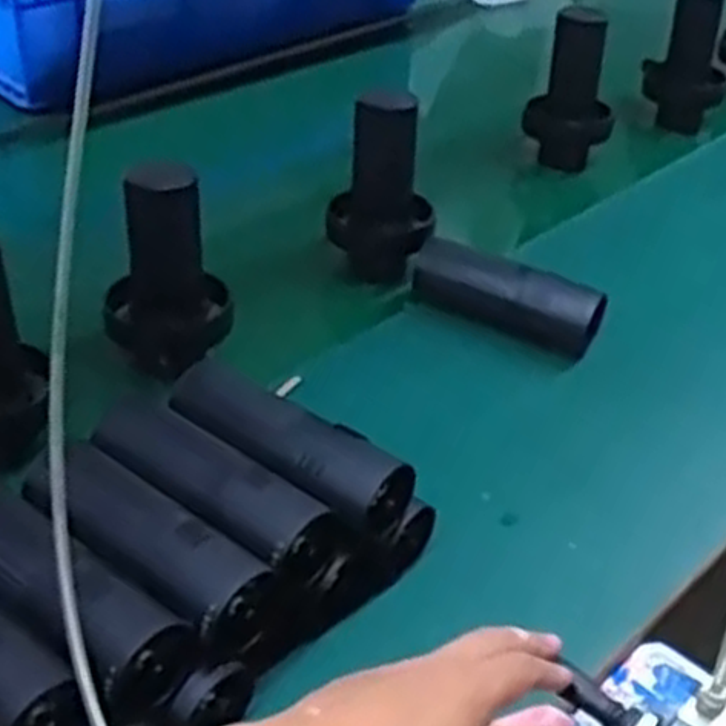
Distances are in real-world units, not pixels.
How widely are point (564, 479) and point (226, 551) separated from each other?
1.030 ft

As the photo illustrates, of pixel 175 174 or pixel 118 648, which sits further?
pixel 175 174

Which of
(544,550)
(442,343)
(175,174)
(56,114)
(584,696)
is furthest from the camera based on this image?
(56,114)

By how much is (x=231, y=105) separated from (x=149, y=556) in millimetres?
772

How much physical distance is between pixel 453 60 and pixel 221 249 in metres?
0.800

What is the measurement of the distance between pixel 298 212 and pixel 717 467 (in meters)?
0.526

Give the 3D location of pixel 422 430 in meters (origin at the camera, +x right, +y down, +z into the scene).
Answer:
(0.046, 0.051, 0.843)

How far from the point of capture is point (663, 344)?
96.4 centimetres

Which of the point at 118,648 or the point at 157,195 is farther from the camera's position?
the point at 157,195

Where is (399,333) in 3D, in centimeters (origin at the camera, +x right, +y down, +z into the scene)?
(3.2, -2.4, 95.1)

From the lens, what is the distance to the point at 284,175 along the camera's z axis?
1.218 meters

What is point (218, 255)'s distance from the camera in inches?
40.09

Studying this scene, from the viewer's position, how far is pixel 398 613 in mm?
703

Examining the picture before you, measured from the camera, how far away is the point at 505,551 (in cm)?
75.6

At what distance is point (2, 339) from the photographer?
76.6 centimetres

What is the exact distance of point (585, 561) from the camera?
2.496 ft

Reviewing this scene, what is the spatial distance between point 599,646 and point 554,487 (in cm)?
14.6

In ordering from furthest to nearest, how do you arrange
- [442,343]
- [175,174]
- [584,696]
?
[442,343] > [175,174] > [584,696]

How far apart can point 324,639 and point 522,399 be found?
0.977 ft

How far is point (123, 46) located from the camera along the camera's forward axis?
1.309m

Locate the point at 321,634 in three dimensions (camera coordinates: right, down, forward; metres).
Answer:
(-0.026, 0.170, 0.690)

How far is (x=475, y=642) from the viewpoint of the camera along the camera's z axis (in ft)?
1.729

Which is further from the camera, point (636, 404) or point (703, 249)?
point (703, 249)
